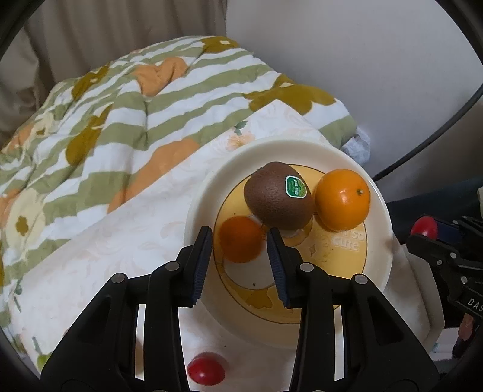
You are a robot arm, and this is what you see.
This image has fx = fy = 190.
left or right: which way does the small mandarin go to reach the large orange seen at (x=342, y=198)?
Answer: right
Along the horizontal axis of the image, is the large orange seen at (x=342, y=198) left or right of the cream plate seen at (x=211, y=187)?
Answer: right
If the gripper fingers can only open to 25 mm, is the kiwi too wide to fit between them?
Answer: yep
